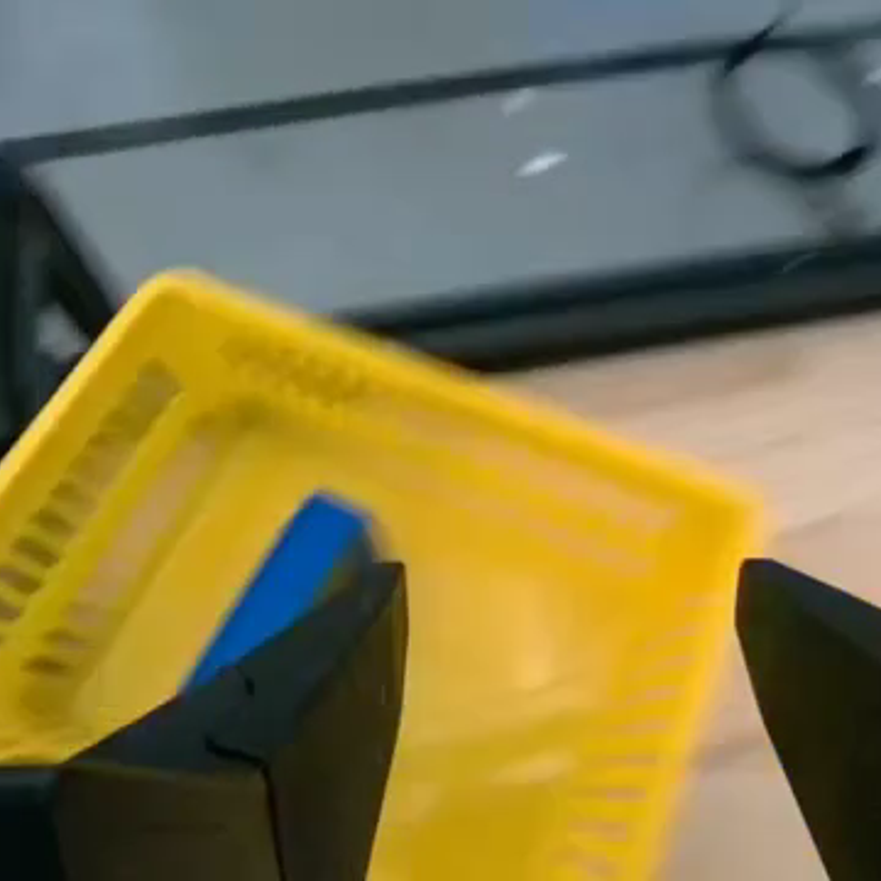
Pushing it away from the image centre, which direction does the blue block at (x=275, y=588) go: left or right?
left
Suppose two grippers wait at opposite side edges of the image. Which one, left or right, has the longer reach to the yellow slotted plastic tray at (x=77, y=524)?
right
